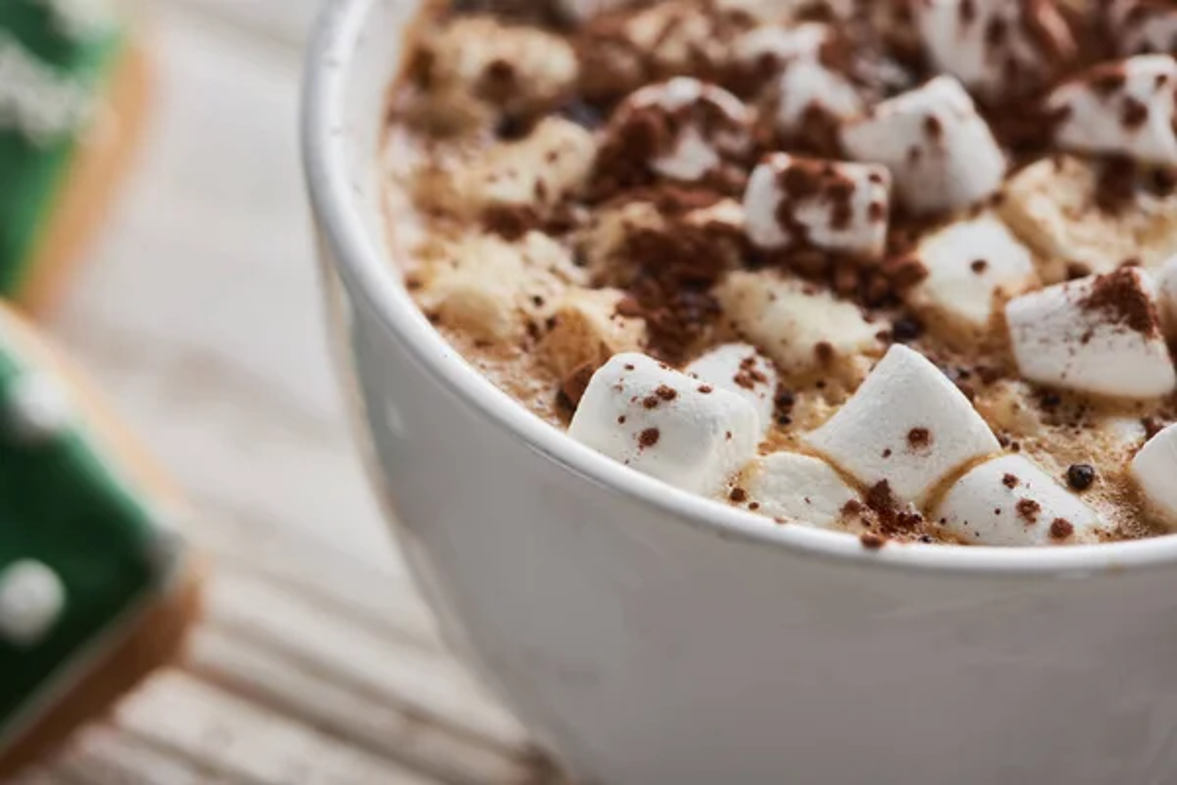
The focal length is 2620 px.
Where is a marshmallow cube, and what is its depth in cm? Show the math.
Position in the image: (665, 422)
Opposite edges: (583, 397), (754, 454)
Size in the image = √((754 - 583)² + (454 - 397)²) = 180 px
Real size ≈ 1.5 cm
Distance from the camera = focal length × real size / size in the image = 2620 × 1.5 / 180 = 21.8 cm
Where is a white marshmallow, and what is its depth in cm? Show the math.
Position in the image: (905, 428)
Opposite edges: (805, 436), (983, 420)
Size in the image = √((983 - 805)² + (436 - 420)²) = 179 px
Real size ≈ 1.5 cm
Distance from the camera = focal length × real size / size in the image = 2620 × 1.5 / 179 = 22.0 cm
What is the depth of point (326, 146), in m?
0.239
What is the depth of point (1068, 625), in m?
0.204
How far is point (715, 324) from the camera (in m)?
0.238
